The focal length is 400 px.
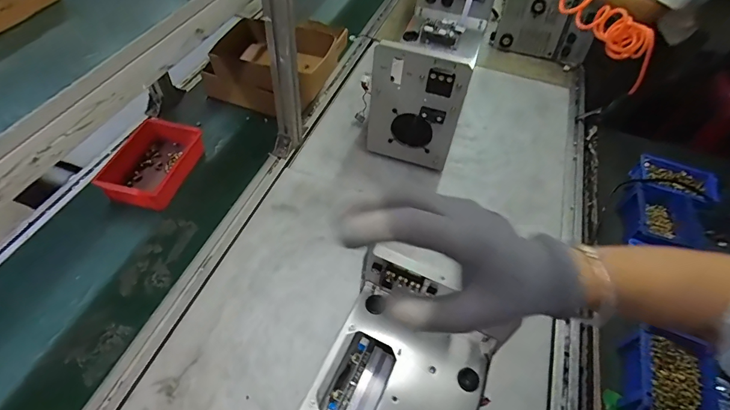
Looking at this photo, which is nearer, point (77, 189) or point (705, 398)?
point (705, 398)

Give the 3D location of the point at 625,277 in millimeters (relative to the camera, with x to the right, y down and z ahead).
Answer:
(193, 53, 300)

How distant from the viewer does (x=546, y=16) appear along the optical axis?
1176 millimetres

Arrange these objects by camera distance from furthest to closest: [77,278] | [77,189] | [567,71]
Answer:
[567,71], [77,189], [77,278]

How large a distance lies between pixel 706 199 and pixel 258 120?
97.3cm

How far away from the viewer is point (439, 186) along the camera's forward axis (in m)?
0.880

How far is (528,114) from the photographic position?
3.392ft

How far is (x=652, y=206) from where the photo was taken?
813 mm

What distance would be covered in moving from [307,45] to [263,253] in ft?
1.879

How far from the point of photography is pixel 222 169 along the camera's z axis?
90.5 centimetres

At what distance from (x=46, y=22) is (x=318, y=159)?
0.534 m

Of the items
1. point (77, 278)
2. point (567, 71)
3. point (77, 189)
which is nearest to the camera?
point (77, 278)

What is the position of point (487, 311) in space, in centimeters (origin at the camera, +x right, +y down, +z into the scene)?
(7.8, 6.8, 25.7)

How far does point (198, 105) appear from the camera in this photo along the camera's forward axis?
1.001 m

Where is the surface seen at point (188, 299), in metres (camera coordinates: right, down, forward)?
(-0.301, 0.162, 0.689)

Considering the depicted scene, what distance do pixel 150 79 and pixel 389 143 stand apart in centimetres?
49.8

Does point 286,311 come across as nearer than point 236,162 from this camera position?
Yes

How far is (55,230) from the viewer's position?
0.770 m

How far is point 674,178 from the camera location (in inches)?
33.38

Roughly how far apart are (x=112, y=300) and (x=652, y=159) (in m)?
1.093

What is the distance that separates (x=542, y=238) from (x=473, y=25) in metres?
0.871

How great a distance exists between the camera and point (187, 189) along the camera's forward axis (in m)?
0.850

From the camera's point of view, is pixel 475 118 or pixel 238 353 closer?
pixel 238 353
